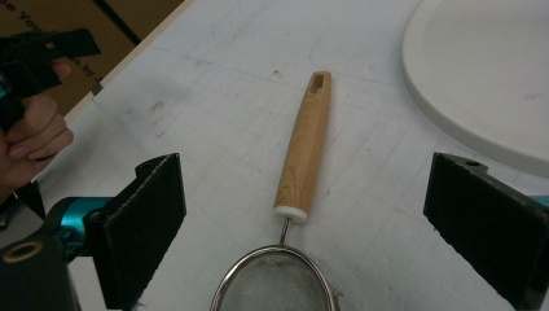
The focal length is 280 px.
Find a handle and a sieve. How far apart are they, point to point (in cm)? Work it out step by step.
Handle: pixel (303, 154), depth ≈ 17.8 cm
Sieve: pixel (275, 280), depth ≈ 16.0 cm
Offset in the image plane ≈ 7.4 cm
Depth offset = 17.8 − 16.0 = 1.8 cm
Distance = √(offset in the image plane² + depth offset²) = √(7.4² + 1.8²) = 7.6 cm
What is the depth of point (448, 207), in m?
0.085
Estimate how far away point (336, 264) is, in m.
0.150
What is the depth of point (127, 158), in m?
0.299
